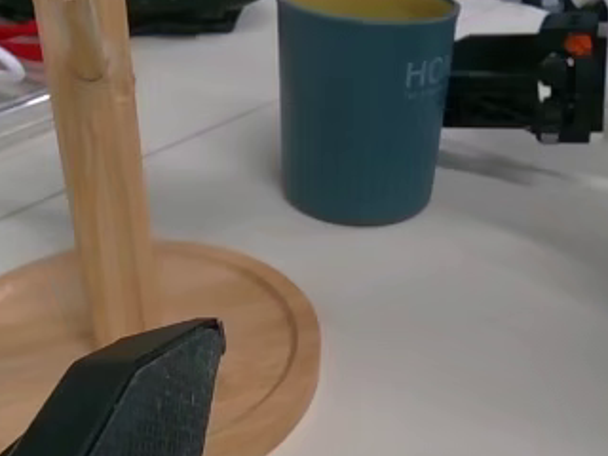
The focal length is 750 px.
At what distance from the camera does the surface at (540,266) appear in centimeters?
Roughly 34.0 centimetres from the viewpoint.

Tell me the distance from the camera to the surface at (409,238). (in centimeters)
Roughly 35.7 centimetres from the viewpoint.

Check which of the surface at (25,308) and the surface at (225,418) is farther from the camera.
The surface at (25,308), it's more distant.

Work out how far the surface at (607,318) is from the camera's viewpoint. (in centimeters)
It's 30.7 centimetres away.

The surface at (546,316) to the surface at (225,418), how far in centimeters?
Best guess: 14.5 centimetres.

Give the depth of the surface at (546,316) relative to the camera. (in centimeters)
It's roughly 30.5 centimetres from the lens.

